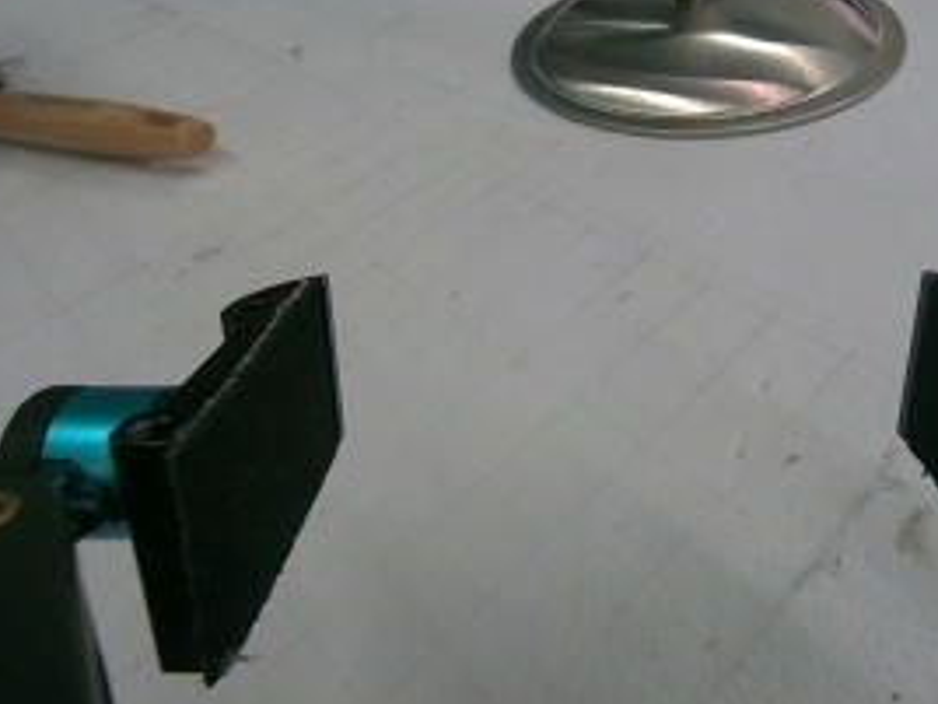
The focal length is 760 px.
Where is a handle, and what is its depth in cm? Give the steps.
Location: (92, 127)
Edges: (87, 156), (93, 100)
Size in the image = sqrt((93 - 87)^2 + (156 - 100)^2) = 56 px
Actual size: about 2.0 cm
Distance from the camera = focal length * actual size / size in the image = 760 * 2.0 / 56 = 27.1 cm
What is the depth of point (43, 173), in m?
0.282
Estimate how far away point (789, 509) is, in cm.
14.4
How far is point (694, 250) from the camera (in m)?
0.204
